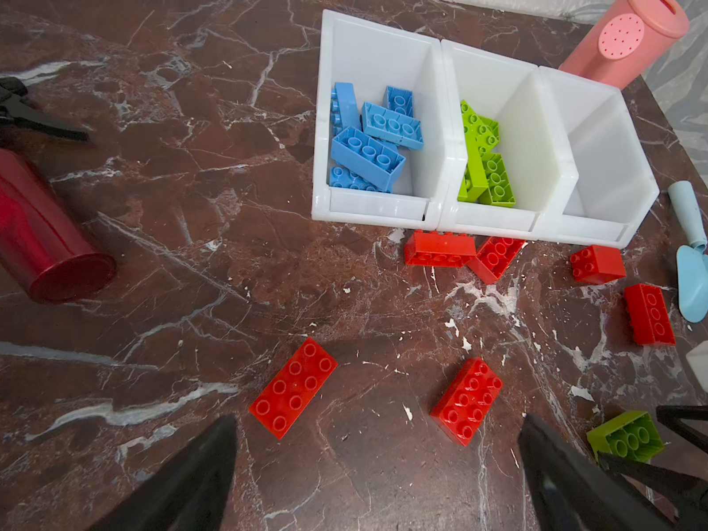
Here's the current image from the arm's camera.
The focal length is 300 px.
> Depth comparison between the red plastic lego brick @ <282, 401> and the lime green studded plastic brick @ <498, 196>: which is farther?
The more distant is the lime green studded plastic brick.
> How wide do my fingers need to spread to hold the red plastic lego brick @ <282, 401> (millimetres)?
I'd estimate 31 millimetres.
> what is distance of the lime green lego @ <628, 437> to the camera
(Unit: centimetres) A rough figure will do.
The lime green lego @ <628, 437> sits about 28 centimetres away.
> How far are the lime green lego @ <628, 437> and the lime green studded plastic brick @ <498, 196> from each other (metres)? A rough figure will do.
approx 0.25 metres
